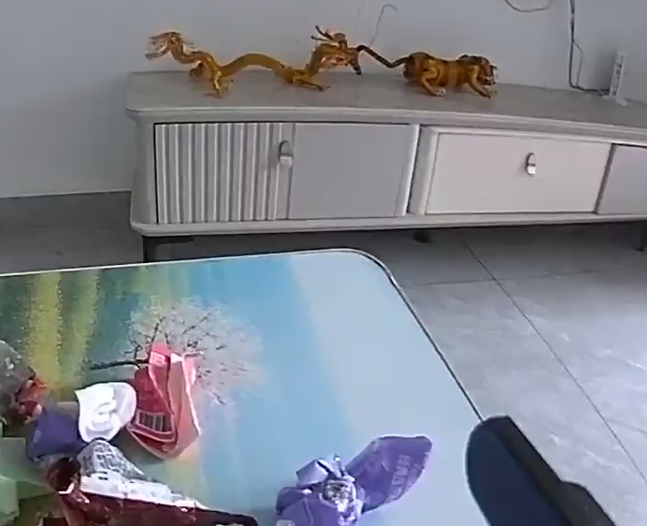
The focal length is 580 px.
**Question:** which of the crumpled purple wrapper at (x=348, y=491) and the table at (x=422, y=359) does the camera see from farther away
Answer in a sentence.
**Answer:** Depth comparison of the crumpled purple wrapper at (x=348, y=491) and the table at (x=422, y=359): the farther is the table.

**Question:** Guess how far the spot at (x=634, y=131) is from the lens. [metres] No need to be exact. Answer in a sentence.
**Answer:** The estimated depth of the spot at (x=634, y=131) from the camera is 1.4 metres.

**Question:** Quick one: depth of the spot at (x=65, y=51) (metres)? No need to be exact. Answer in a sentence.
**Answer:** The spot at (x=65, y=51) lies at roughly 1.2 metres from the camera.

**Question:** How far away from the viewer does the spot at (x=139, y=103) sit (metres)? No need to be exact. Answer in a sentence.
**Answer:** In this image, the depth of the spot at (x=139, y=103) is roughly 1.1 metres.

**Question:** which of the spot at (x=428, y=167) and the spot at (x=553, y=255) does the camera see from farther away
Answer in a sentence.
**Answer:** Of the pair the spot at (x=428, y=167) and the spot at (x=553, y=255), the one farther out is the spot at (x=553, y=255).

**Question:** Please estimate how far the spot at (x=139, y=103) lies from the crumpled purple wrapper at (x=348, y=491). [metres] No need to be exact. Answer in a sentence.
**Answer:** Going straight from the spot at (x=139, y=103) to the crumpled purple wrapper at (x=348, y=491) covers 1.0 metres.

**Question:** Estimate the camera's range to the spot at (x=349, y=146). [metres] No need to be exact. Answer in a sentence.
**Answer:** The range from the camera to the spot at (x=349, y=146) is 1.2 metres.

